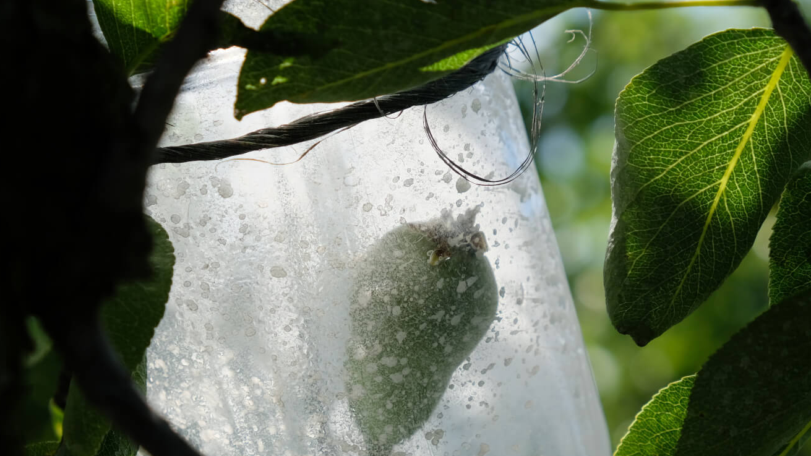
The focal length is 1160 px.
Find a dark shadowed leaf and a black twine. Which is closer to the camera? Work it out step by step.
Dark shadowed leaf: at (399, 25), depth ≈ 19.9 cm
Black twine: at (338, 116), depth ≈ 23.1 cm
Depths: 19.9 < 23.1
Closer: dark shadowed leaf
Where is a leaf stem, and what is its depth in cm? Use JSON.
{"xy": [676, 4], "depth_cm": 22.0}
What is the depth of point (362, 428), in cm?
27.8
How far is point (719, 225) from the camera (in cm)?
26.8
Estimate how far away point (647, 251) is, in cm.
26.4
